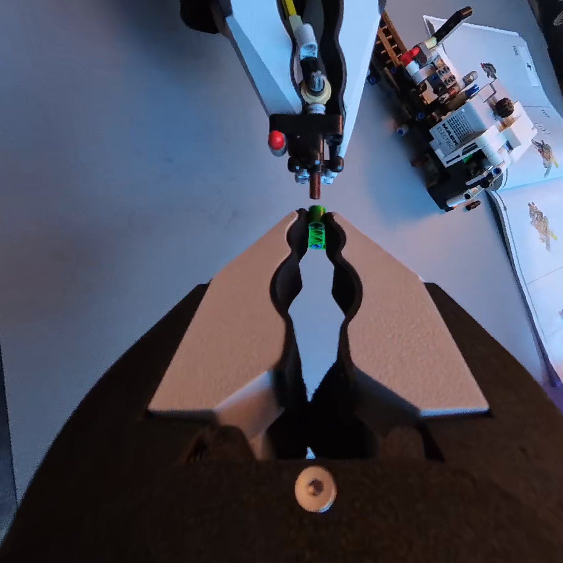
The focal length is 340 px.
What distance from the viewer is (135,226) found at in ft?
0.620

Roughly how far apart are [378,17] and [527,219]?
271 mm

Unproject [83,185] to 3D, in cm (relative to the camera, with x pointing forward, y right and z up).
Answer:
(18.3, -9.8, 5.0)

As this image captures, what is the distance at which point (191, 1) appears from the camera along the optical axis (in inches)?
6.24

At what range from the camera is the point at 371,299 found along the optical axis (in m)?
0.088

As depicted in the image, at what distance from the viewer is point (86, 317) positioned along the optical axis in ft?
0.580

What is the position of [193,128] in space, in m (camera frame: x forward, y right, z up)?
(0.207, -0.051, 0.094)

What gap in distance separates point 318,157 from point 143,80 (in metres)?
0.133

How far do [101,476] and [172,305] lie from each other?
0.437 feet

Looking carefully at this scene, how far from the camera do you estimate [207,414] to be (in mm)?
68

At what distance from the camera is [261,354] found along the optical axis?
78 mm

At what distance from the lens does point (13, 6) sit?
0.181 m

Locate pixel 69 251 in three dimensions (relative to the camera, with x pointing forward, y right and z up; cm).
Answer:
(17.7, -9.9, 1.6)

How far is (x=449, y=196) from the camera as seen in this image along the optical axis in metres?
0.260

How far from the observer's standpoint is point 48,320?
0.171m

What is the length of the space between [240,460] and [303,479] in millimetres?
11

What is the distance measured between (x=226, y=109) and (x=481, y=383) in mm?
213

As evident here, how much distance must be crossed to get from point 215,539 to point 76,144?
195 mm
